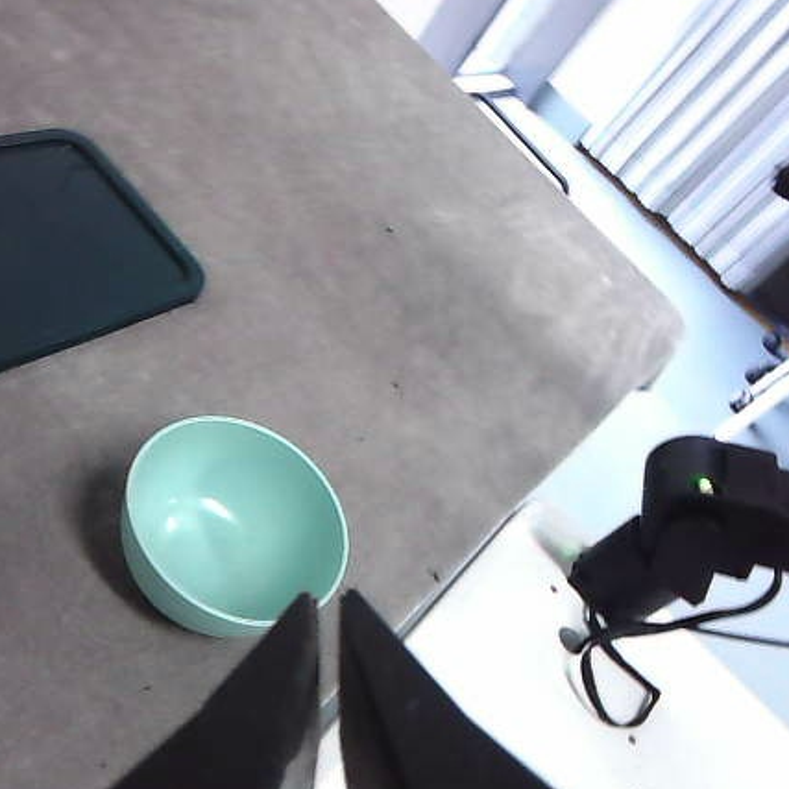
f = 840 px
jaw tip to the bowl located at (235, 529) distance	35.3 cm.
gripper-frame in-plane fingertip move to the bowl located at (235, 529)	Left by 5.4 cm; down by 15.4 cm.
